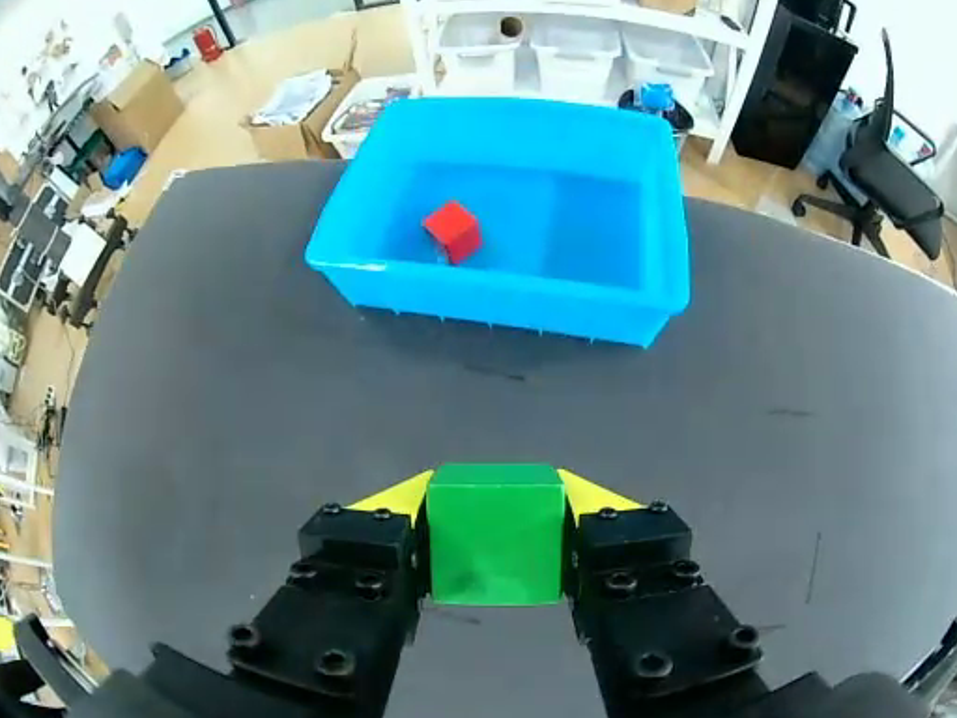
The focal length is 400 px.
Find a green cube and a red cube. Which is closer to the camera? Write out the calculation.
Green cube: at (494, 535), depth ≈ 8.6 cm
Red cube: at (451, 232), depth ≈ 26.0 cm
Compare the depths: 8.6 < 26.0
Closer to the camera: green cube
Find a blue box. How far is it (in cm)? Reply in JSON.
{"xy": [632, 298], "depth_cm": 19.2}
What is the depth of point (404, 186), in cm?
31.7
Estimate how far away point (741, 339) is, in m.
0.25
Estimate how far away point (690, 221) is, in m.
0.29
